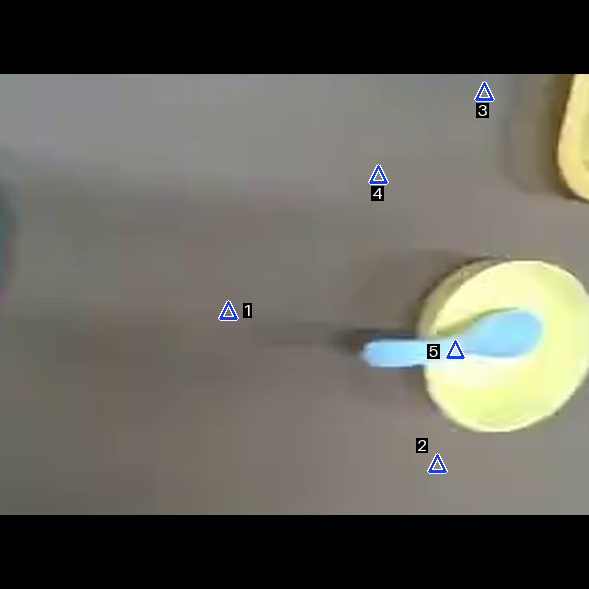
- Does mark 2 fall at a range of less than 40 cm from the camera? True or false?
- false
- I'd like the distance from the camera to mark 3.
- 50.4 cm
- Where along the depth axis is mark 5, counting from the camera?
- 50.7 cm
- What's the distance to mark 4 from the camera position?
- 50.3 cm
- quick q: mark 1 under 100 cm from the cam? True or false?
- true
